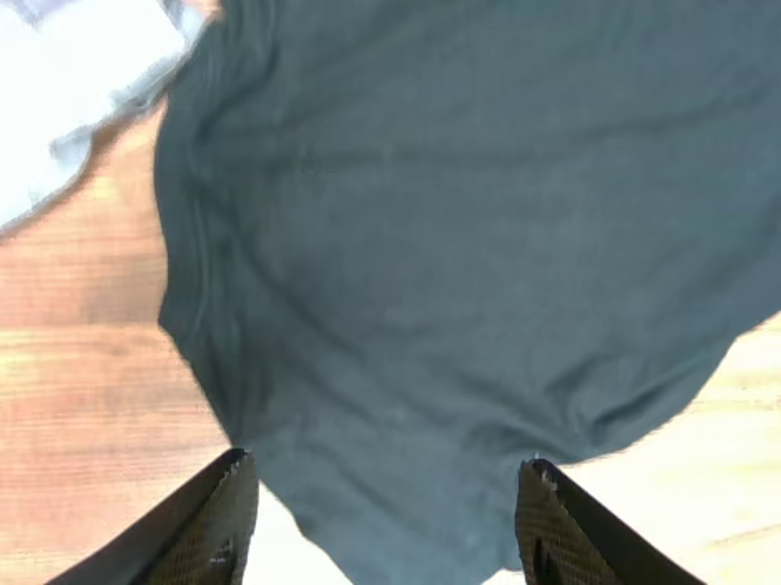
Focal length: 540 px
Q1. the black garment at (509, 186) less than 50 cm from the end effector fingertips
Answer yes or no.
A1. yes

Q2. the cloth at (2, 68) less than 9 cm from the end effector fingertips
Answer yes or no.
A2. no

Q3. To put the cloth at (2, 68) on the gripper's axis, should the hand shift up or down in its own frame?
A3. up

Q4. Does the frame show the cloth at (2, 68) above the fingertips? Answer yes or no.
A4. yes

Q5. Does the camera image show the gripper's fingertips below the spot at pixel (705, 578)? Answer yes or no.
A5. no

